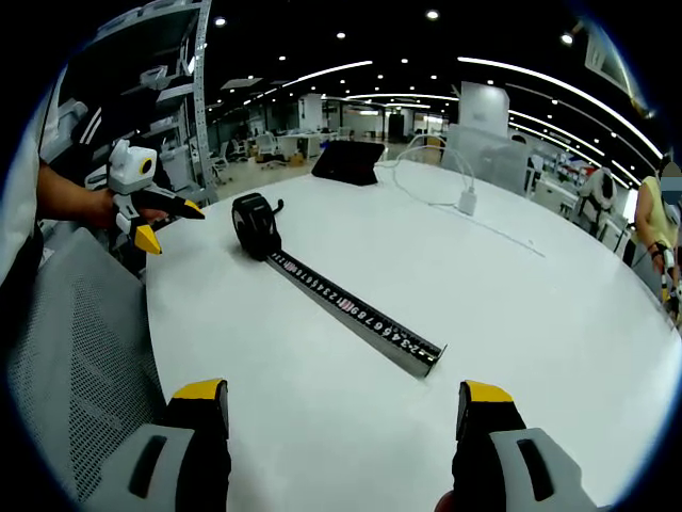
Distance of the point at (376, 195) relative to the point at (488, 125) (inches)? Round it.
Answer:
213 inches.
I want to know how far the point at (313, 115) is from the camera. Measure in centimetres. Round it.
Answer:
481 centimetres.
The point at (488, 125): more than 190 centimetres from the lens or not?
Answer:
Yes.
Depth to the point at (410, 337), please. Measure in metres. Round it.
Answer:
0.18 metres.
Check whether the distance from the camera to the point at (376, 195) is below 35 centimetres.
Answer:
No.
